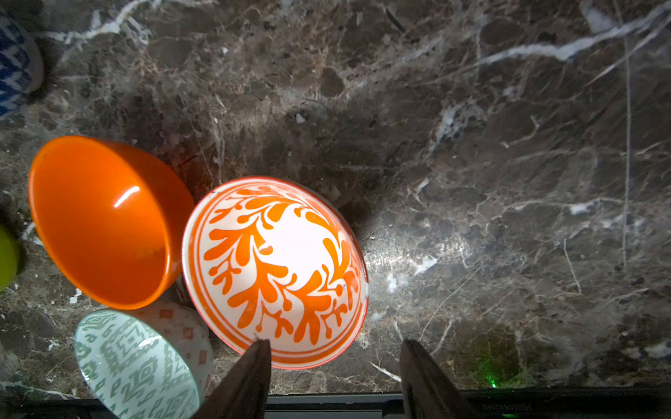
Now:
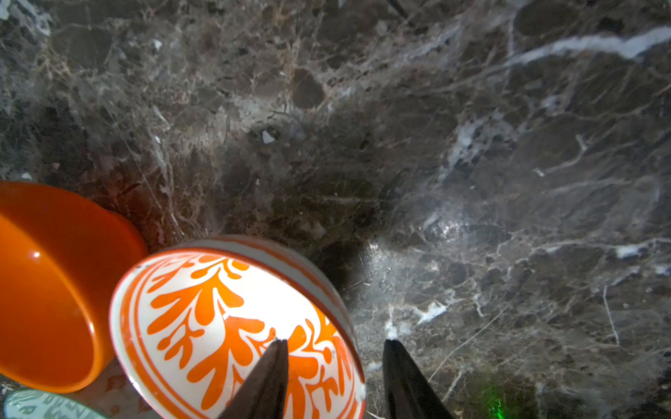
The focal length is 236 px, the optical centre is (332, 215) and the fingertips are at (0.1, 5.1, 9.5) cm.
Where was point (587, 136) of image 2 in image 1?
[538, 117]
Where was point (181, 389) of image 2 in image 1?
[223, 309]
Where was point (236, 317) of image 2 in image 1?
[266, 263]
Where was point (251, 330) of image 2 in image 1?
[277, 275]
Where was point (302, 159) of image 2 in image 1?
[325, 135]
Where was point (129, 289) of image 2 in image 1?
[200, 214]
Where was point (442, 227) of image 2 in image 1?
[432, 190]
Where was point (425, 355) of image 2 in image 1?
[420, 305]
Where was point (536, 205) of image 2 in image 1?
[504, 171]
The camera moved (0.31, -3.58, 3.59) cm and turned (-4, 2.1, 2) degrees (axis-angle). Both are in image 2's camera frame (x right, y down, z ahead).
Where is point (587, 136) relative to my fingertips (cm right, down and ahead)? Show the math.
Match in image 1: (538, 117)
Lens distortion: small
Without the rotation = (538, 117) rotated by (4, -2.1, -2) degrees = (526, 93)
Disparity in x = 526 - 587 = -61 px
Pixels from centre = 526 - 332 = 194 px
Depth = (focal length * move right - pixels from centre * move ahead) / disparity = (236 * 0.31 - 194 * 3.59) / (-61) = (73.16 - 696.46) / (-61) = -623.3 / (-61) = 10.2 cm
Right of the camera ~ 11.1 cm
Down from the camera ~ -3.2 cm
Offset = (right, down, depth) - fingertips = (11.1, -3.2, 10.2) - (0.1, 5.1, 9.5) = (11.0, -8.3, 0.7) cm
Between the fingers? no
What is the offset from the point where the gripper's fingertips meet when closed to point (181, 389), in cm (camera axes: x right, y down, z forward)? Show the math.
Match in image 1: (223, 309)
Lens distortion: small
Without the rotation = (223, 309) rotated by (4, -2.1, -2) degrees = (218, 296)
Disparity in y = 296 - 389 = -93 px
Pixels from centre = 296 - 215 = 81 px
Depth = (focal length * move down - pixels from centre * move ahead) / disparity = (236 * (-3.58) - 81 * 3.59) / (-93) = (-844.88 - 290.79) / (-93) = -1135.67 / (-93) = 12.2 cm
Right of the camera ~ -7.8 cm
Down from the camera ~ 8.4 cm
Offset = (right, down, depth) - fingertips = (-7.8, 8.4, 12.2) - (0.1, 5.1, 9.5) = (-7.9, 3.3, 2.7) cm
Between the fingers? no
